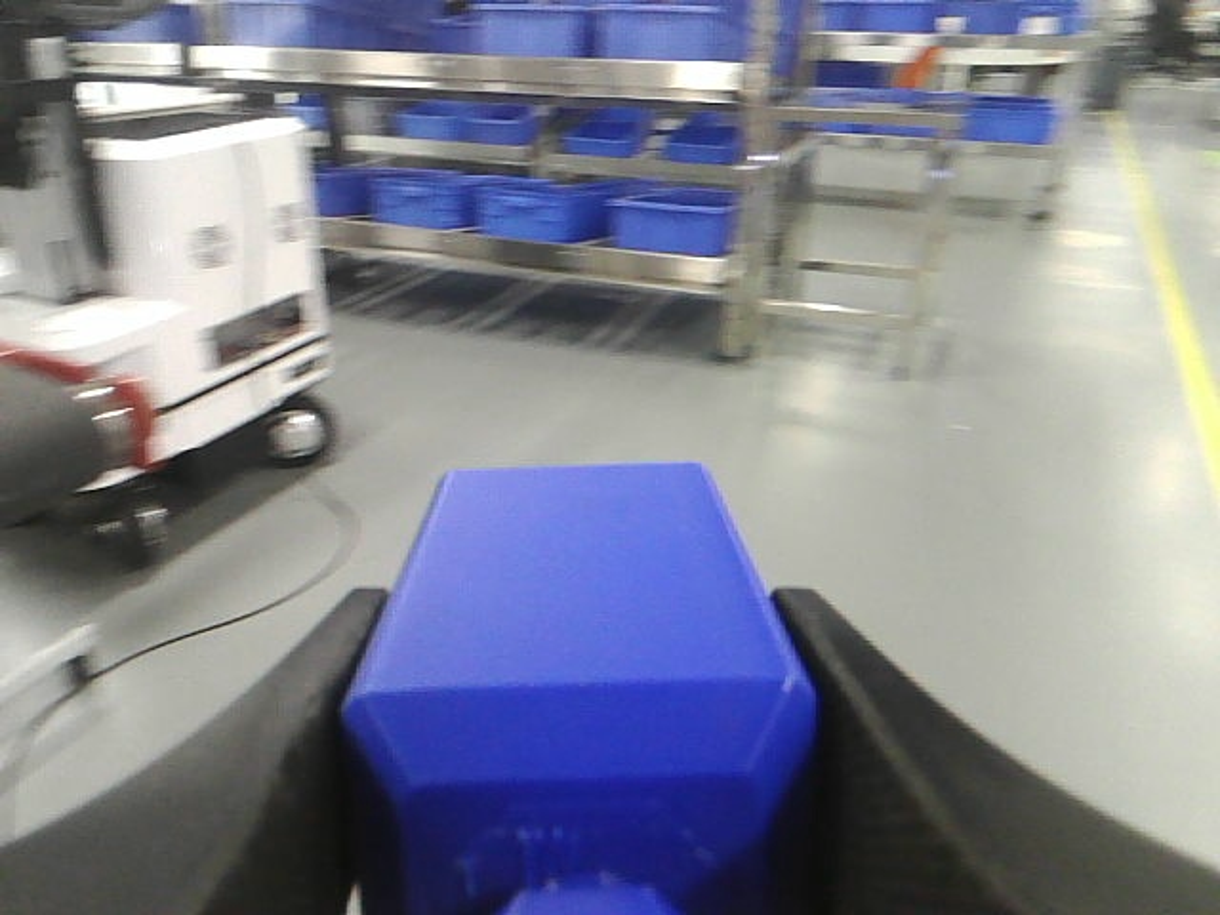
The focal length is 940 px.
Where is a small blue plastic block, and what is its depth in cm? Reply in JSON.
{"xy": [578, 706], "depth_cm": 9.1}
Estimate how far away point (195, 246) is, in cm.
189.5
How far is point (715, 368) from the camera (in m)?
2.991
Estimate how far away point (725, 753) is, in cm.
9.0
